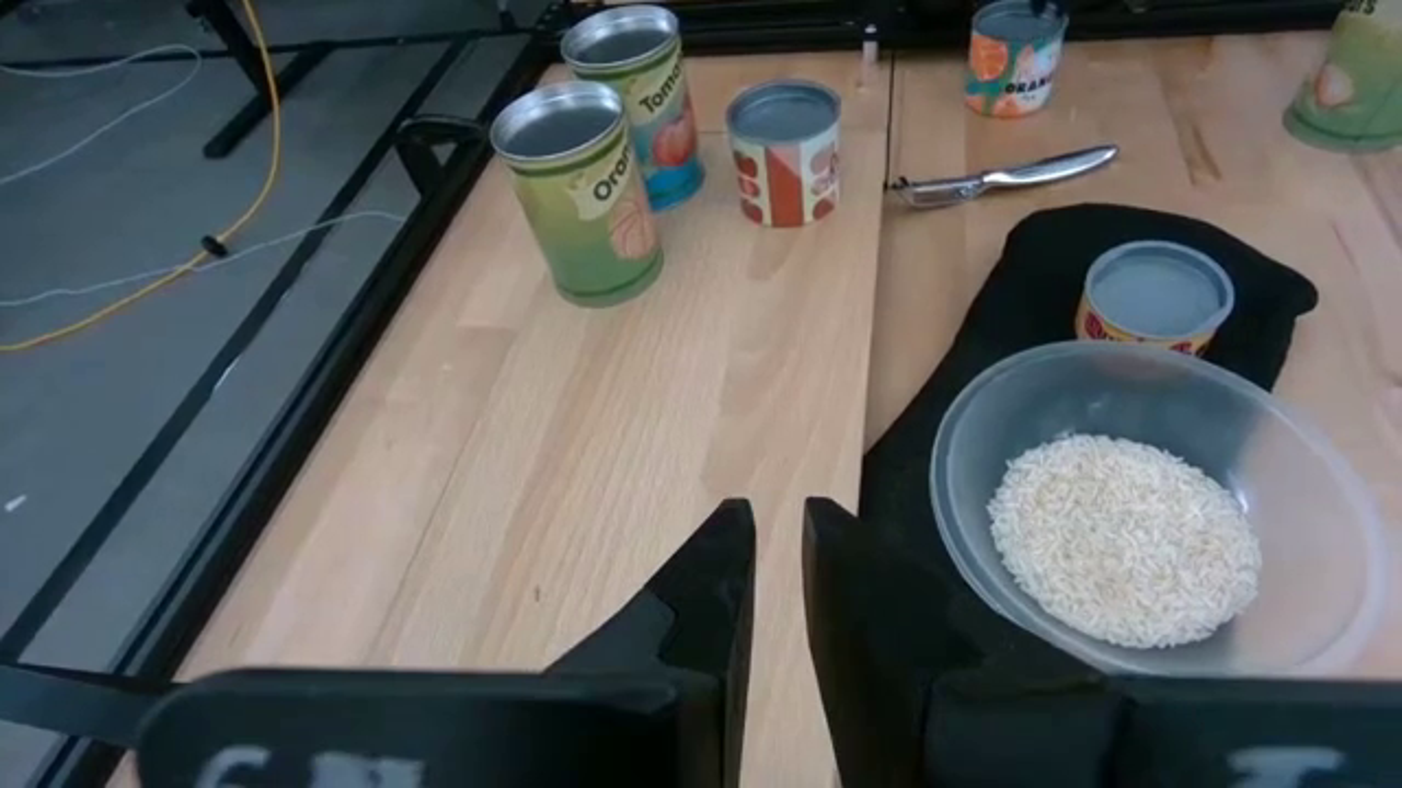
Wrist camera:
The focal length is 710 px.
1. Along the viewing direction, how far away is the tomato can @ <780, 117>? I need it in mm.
Roughly 396 mm from the viewpoint.
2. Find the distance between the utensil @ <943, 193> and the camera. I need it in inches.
Estimated at 18.7 in.
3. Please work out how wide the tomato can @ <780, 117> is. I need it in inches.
Looks like 2.3 in.
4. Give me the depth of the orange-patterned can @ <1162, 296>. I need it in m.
Approximately 0.347 m.
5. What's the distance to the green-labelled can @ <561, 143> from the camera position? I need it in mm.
I'd estimate 364 mm.
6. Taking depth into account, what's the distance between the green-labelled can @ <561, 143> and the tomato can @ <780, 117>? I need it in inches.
About 4.9 in.
